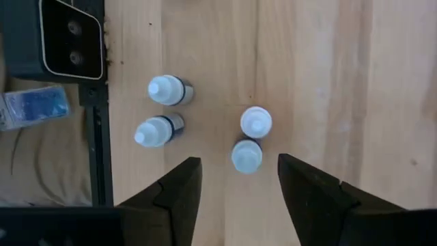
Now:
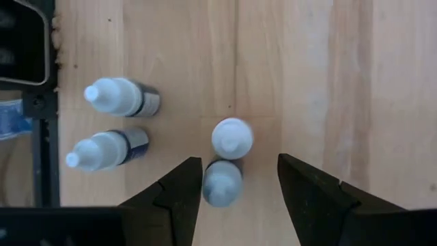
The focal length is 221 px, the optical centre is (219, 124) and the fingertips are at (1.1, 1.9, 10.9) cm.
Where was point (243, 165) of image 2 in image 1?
[263, 143]
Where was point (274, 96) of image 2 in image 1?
[287, 88]
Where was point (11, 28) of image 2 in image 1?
[79, 35]
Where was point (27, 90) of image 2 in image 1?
[83, 83]
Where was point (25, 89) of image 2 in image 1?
[82, 83]
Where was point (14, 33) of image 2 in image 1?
[82, 40]
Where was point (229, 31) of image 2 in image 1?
[251, 34]
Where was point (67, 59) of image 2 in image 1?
[115, 56]
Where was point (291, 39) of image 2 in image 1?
[302, 40]
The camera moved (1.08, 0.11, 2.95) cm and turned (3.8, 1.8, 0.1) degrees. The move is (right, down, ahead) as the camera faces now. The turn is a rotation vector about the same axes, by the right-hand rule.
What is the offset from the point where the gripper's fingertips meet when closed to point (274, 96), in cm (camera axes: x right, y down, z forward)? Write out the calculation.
In image 1: (287, 88)
Lens distortion: small
Corrected for the turn = (287, 88) rotated by (-3.8, -1.8, -0.1) degrees = (279, 103)
Parallax in y = 103 - 96 = 7 px, too small to triangulate
Estimated depth ~ 12.1 cm
Right of the camera = (x - centre x) * depth / focal length = (274 - 219) * 12.1 / 221 = 3.0 cm
Down from the camera = (y - centre y) * depth / focal length = (96 - 124) * 12.1 / 221 = -1.5 cm
From the fingertips = (right, down, depth) - fingertips = (3.0, -1.5, 12.1) - (1.1, 1.9, 10.9) = (1.9, -3.4, 1.2) cm
Between the fingers? no
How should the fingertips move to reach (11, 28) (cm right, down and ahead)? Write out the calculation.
In image 1: (79, 35)
Lens distortion: small
Corrected for the turn = (79, 35) rotated by (-3.8, -1.8, -0.1) degrees = (72, 50)
Parallax in x = 72 - 11 = 61 px
Pixels from centre = 72 - 219 = -147 px
Depth = (focal length * move right - pixels from centre * move ahead) / parallax = (221 * 1.08 - (-147) * 2.95) / 61 = (238.68 - (-433.65)) / 61 = 672.33 / 61 = 11.0 cm
Right of the camera = (x - centre x) * depth / focal length = (11 - 219) * 11.0 / 221 = -10.4 cm
Down from the camera = (y - centre y) * depth / focal length = (28 - 124) * 11.0 / 221 = -4.8 cm
From the fingertips = (right, down, depth) - fingertips = (-10.4, -4.8, 11.0) - (1.1, 1.9, 10.9) = (-11.5, -6.7, 0.1) cm
Between the fingers? no
